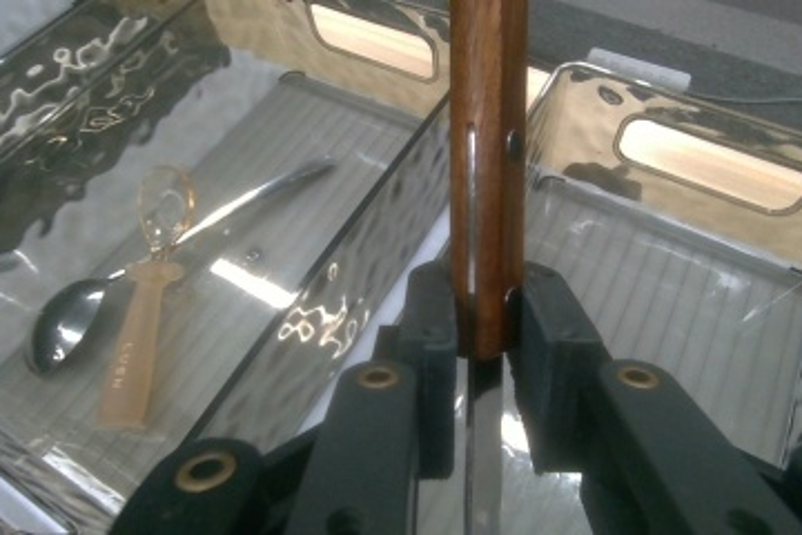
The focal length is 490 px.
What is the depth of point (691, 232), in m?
0.253
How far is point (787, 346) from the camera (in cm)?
22.5
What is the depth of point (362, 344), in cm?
23.1
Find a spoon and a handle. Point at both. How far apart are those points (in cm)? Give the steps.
Spoon: pixel (70, 310), depth ≈ 23.7 cm
Handle: pixel (125, 395), depth ≈ 20.6 cm
Gap across the image ≈ 5.8 cm
Depth gap = 23.7 − 20.6 = 3.1 cm
Total distance = √(gap across the image² + depth gap²) = √(5.8² + 3.1²) = 6.6 cm
